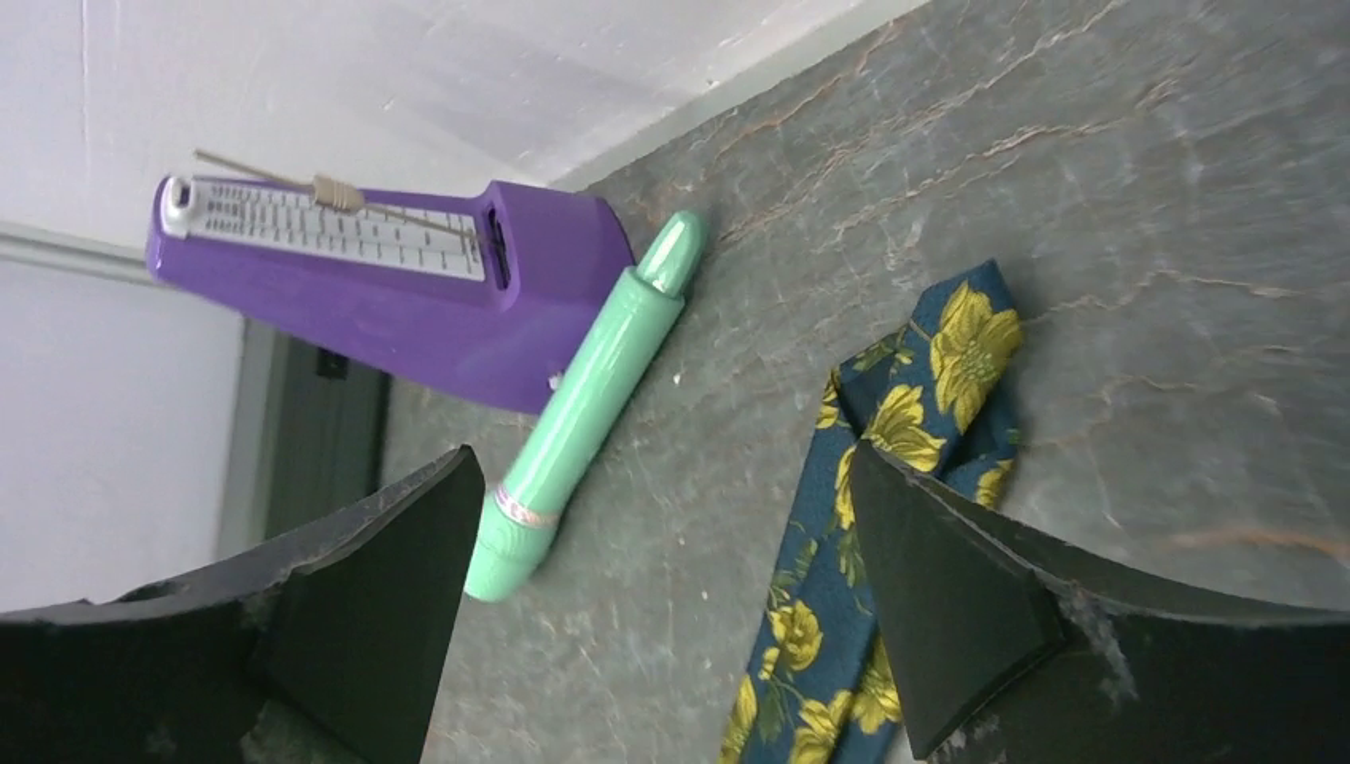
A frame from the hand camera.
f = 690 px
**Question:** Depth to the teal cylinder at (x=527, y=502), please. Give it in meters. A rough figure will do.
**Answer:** approximately 0.35 m

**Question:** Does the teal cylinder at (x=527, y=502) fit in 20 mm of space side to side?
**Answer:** no

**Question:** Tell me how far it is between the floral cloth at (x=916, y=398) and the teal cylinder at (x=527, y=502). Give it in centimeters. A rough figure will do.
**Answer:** approximately 21 cm

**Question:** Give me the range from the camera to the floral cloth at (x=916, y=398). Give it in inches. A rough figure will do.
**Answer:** approximately 8 in

